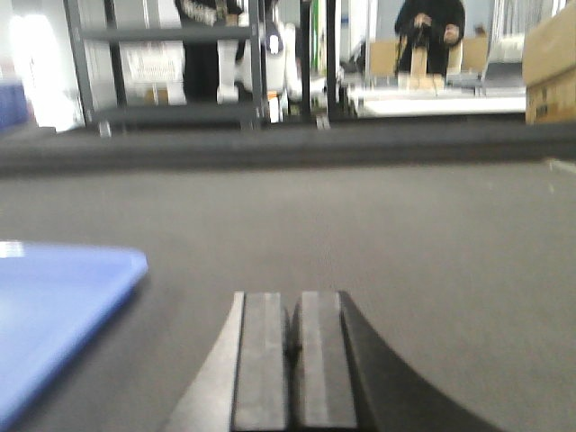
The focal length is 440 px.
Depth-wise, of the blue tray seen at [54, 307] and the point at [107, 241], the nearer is the blue tray seen at [54, 307].
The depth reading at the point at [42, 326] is 42.1 centimeters.
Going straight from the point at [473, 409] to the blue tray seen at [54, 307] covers 38.9 centimeters.
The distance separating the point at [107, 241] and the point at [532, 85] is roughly 94.6 centimeters.
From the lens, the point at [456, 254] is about 53.4 centimeters away.
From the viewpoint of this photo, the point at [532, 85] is 101.1 centimeters away.
